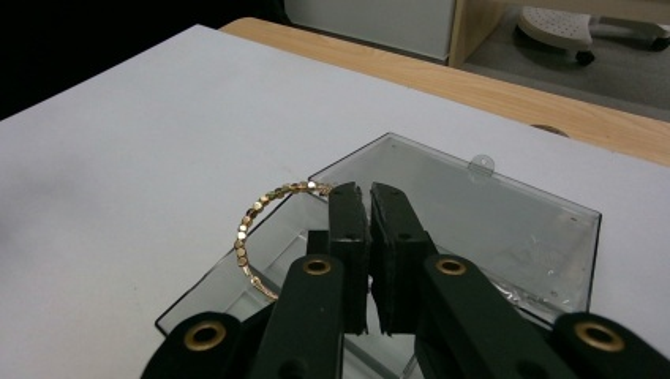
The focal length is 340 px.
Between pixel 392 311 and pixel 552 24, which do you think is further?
pixel 552 24

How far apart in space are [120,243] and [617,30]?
7.010 ft

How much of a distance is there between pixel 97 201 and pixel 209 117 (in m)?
0.143

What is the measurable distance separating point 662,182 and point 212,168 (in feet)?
1.262

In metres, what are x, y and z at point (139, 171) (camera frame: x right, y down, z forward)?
(-0.194, -0.018, 0.341)

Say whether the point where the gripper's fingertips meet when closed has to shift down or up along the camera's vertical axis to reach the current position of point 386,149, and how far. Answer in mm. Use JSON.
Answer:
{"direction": "up", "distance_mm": 44}

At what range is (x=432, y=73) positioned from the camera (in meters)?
0.446

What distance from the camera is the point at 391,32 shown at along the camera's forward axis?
58.74 inches

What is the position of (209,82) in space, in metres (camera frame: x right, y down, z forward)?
(-0.163, -0.138, 0.446)

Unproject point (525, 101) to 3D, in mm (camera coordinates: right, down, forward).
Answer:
(218, -100, 390)

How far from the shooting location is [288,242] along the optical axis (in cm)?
26.1

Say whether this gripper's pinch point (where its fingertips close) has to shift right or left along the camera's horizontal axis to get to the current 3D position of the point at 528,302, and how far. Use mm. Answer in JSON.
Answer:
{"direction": "right", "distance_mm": 91}

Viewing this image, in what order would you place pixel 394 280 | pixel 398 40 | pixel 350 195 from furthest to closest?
pixel 398 40
pixel 350 195
pixel 394 280

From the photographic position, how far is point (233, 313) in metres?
0.231

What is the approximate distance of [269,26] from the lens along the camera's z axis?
0.597 meters

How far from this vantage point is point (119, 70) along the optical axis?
49.8 cm

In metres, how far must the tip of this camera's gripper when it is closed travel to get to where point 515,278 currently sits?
0.131

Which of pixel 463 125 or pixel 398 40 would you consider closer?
pixel 463 125

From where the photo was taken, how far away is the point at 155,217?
0.299m

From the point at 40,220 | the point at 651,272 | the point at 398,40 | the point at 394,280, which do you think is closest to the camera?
the point at 394,280

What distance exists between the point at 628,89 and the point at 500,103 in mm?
1338

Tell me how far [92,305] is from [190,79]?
31.3 centimetres

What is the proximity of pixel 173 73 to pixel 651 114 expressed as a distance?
5.011 feet

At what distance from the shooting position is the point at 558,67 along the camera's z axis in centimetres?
145.2

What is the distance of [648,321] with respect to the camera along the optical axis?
0.205 meters

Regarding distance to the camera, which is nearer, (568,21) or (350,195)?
(350,195)

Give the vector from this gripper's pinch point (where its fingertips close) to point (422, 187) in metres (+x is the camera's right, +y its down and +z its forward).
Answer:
(0.065, -0.008, 0.174)
